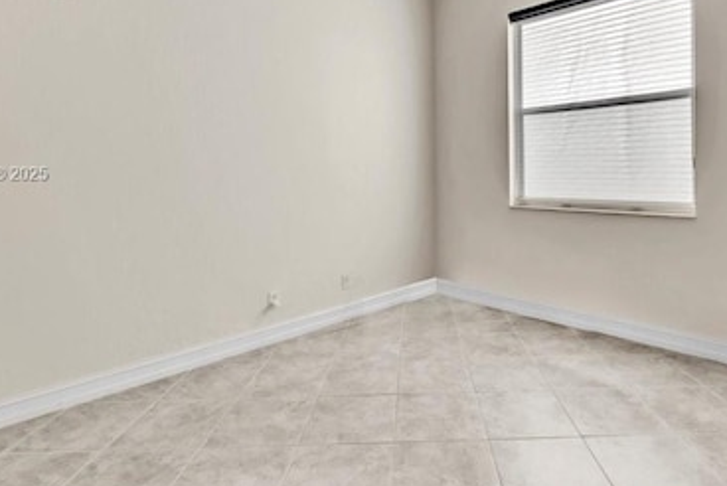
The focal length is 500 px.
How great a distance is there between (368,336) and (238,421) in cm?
125

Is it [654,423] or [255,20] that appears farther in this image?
[255,20]

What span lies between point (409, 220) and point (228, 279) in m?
1.69

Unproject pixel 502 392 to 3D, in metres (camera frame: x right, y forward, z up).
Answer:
(0.75, 2.70, -0.77)

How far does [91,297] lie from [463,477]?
82.0 inches

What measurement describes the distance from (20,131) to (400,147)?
102 inches

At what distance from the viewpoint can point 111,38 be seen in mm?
2777

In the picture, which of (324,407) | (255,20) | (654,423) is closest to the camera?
(654,423)

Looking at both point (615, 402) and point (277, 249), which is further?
point (277, 249)

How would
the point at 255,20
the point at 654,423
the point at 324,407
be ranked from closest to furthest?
1. the point at 654,423
2. the point at 324,407
3. the point at 255,20

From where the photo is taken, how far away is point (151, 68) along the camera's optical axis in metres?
2.93

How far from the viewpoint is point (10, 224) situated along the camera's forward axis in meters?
2.61

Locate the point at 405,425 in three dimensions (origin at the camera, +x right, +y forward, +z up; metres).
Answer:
(0.22, 2.44, -0.82)

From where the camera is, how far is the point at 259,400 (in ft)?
9.22

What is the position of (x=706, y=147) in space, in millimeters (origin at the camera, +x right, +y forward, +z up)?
(2083, 2747, 578)

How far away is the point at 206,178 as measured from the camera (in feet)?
10.6

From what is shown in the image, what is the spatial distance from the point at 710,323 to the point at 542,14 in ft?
8.03

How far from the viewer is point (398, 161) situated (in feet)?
14.1

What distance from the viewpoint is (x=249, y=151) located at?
3396 mm

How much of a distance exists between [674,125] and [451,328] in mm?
2079

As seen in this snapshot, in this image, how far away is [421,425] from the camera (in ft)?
7.97

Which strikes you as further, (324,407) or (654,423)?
(324,407)

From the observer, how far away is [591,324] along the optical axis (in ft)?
11.5
